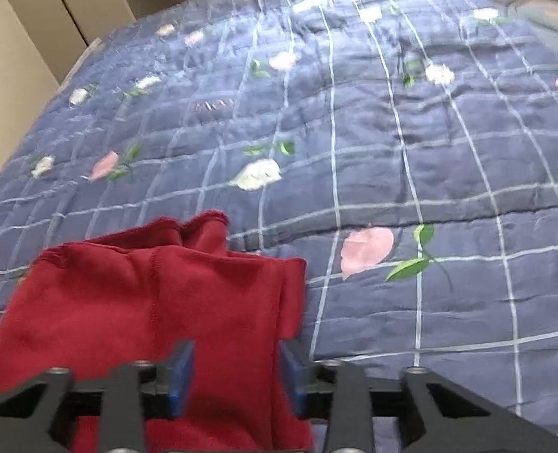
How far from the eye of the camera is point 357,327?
0.807ft

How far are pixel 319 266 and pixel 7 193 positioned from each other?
1.787ft

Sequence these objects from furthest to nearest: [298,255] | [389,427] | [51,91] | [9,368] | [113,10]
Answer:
[51,91] → [113,10] → [298,255] → [9,368] → [389,427]

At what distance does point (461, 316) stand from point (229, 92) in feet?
1.428

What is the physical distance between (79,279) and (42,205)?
0.242 metres

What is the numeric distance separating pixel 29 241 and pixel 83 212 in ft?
0.292

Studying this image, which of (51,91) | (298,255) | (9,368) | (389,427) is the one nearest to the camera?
(389,427)

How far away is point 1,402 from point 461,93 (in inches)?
18.50

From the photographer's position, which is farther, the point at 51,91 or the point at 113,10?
the point at 51,91

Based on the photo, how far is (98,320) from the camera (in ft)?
0.870

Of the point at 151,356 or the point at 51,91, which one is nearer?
the point at 151,356

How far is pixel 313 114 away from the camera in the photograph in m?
0.430

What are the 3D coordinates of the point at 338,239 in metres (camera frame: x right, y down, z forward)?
(0.047, 0.010, 0.300)

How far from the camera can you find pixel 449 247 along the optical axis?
0.271m

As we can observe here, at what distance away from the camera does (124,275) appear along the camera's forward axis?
0.288 m

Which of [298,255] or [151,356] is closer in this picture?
[151,356]

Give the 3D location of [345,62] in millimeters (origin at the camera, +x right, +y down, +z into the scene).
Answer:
(92, -220, 479)

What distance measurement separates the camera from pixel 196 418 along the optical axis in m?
0.196

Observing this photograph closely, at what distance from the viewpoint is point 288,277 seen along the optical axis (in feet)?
0.854

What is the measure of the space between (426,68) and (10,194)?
65.0 centimetres

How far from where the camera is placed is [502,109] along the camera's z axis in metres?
0.357

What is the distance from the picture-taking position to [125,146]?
0.501 m

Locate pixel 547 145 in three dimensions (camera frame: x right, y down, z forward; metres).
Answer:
(0.269, -0.085, 0.310)
